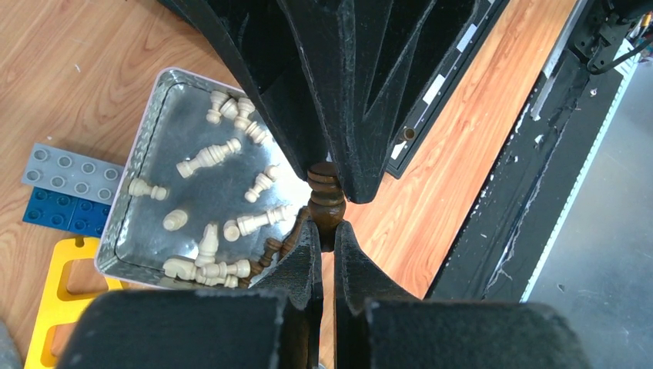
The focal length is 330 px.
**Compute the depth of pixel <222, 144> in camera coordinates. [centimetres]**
30.6 cm

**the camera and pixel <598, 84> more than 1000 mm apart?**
No

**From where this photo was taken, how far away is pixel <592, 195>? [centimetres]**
44.8 cm

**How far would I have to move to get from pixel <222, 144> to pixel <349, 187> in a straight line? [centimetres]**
21.9 cm

